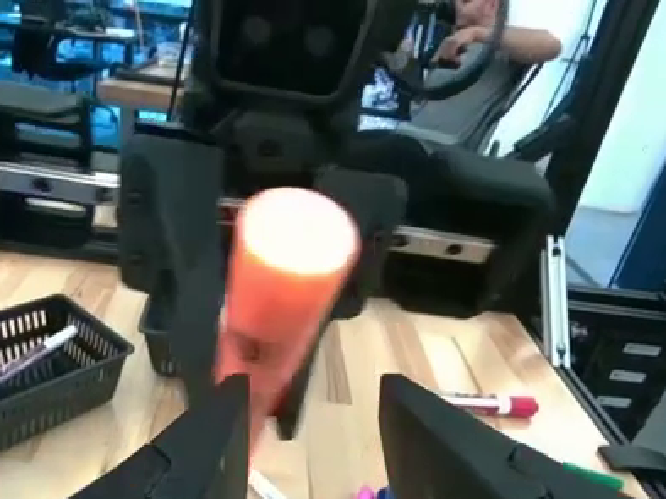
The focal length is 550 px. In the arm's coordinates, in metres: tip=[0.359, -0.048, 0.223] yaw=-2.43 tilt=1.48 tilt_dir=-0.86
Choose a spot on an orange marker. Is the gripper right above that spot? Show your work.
Orange marker: at (296, 232)
Where the gripper would land: (319, 402)
Gap right in the image: about -0.009 m
Gap up in the image: about -0.003 m
Image right, in the arm's axes = (cos(yaw), sin(yaw)) = (cos(-2.43), sin(-2.43)) = (-0.757, -0.653)
Image up, in the arm's axes = (-sin(yaw), cos(yaw)) = (0.653, -0.757)
Move = gap right * image right + gap up * image up = -0.009 * (-0.757, -0.653) + (-0.003) * (0.653, -0.757) = (0.005, 0.008) m
Goal = tip + move = (0.359, -0.048) + (0.005, 0.008) = (0.364, -0.040) m
Distance to move = sqrt(0.005^2 + 0.008^2) = 0.009 m
Lined up (within 0.02 m)? 0.009 < 0.02, so yes
